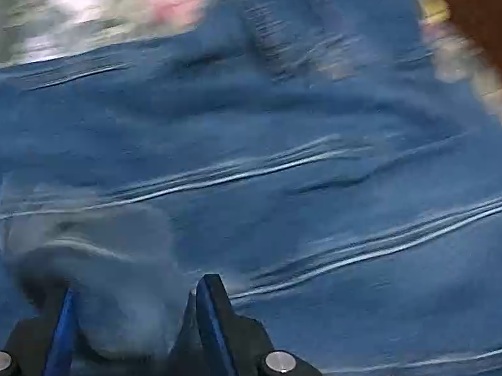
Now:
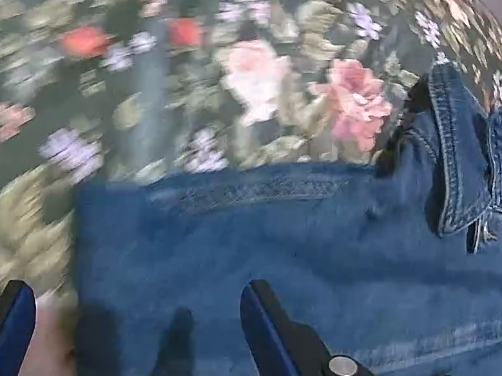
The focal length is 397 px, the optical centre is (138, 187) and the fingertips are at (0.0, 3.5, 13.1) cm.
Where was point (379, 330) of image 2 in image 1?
[213, 151]
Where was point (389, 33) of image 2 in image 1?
out of view
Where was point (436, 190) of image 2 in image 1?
[250, 36]
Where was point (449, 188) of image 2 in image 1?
[257, 31]
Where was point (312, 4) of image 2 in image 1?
out of view
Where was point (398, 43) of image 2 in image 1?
out of view
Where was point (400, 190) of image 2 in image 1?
[202, 39]
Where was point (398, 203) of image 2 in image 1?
[203, 51]
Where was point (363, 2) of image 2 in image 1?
out of view
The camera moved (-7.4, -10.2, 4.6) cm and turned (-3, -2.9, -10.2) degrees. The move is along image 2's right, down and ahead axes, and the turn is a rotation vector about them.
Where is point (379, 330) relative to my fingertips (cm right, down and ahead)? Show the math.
Same point in image 1: (213, 151)
Lens distortion: too large to triangulate
Estimated depth ≈ 17.6 cm
Right of the camera ≈ 13.1 cm
Down from the camera ≈ 7.8 cm
Offset = (right, down, depth) - fingertips = (13.1, 7.8, 17.6) - (0.0, 3.5, 13.1) = (13.1, 4.3, 4.5) cm
Would the fingertips close on that exact spot? no
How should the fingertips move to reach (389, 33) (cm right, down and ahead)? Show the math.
Same point in image 1: out of view, so can't triangulate
Estimated depth ≈ 22.0 cm
Right of the camera ≈ 17.5 cm
Down from the camera ≈ -10.7 cm
Offset = (right, down, depth) - fingertips = (17.5, -10.7, 22.0) - (0.0, 3.5, 13.1) = (17.5, -14.2, 8.9) cm
Would the fingertips close on that exact spot? no
